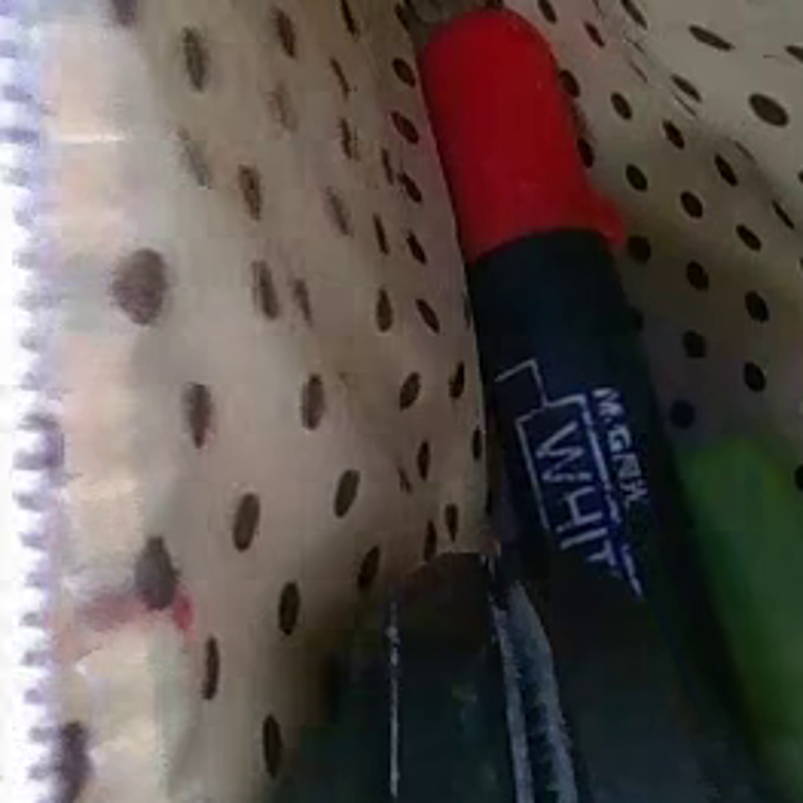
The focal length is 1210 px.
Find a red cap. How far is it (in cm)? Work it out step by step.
Location: (502, 117)
Endpoints: (486, 10), (539, 229)
Span in pixels = √((539 - 486)² + (229 - 10)²) = 225 px
Physical span ≈ 2.3 cm
Distance from the camera = focal length · physical span / span in pixels = 1210 · 2.3 / 225 = 12.4 cm
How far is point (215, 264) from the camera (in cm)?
6.6
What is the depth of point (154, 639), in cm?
6.4
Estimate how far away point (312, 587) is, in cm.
7.9
